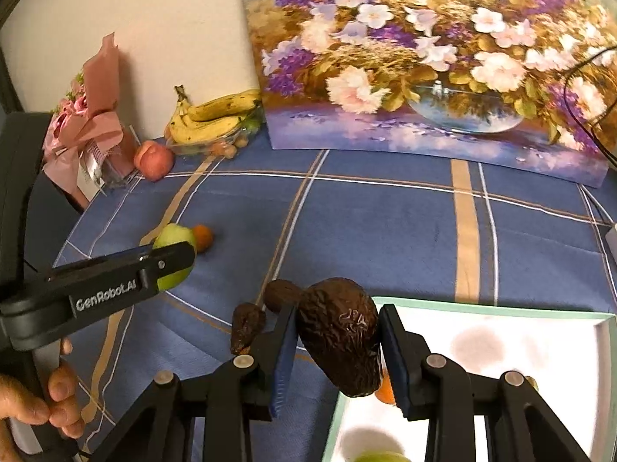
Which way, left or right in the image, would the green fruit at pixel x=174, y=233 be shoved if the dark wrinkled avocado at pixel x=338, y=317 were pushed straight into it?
Left
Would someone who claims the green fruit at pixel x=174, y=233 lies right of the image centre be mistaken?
Yes
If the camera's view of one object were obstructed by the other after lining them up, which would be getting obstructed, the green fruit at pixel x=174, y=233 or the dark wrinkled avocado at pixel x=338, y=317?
The green fruit
